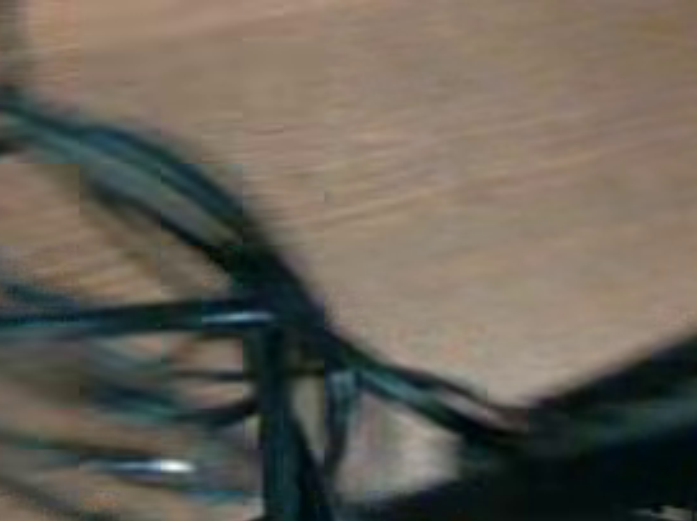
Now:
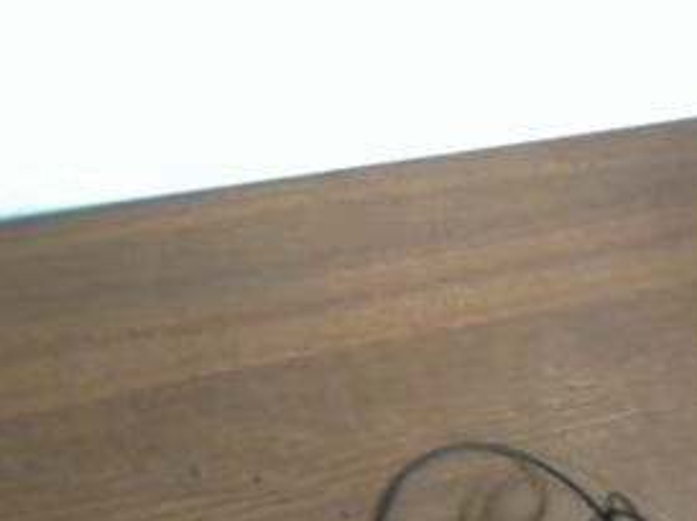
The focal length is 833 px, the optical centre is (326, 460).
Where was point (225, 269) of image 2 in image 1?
out of view
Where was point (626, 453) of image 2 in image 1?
[438, 248]
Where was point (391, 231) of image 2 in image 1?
out of view
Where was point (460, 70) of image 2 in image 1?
out of view
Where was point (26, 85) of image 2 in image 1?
out of view
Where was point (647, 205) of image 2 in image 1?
out of view
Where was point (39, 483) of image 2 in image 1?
out of view
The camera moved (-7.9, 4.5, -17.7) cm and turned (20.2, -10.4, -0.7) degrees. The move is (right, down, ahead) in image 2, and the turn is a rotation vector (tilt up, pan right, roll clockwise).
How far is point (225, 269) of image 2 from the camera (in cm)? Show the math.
Match in image 1: out of view, so can't triangulate
Depth ≈ 58.0 cm
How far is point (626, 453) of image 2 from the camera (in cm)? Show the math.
Match in image 1: (438, 248)
Lens distortion: small
With the camera's turn undone = (438, 248) rotated by (-20.2, 10.4, 0.7) degrees = (595, 547)
Parallax in y = 547 − 453 = 94 px
Pixels from centre = 547 − 460 = 87 px
Depth = (focal length × move down − pixels from centre × move ahead) ÷ parallax = (833 × 4.5 − 87 × (-17.7)) ÷ 94 = (3748.5 − (-1539.9)) ÷ 94 = 5288.4 ÷ 94 = 56.3 cm
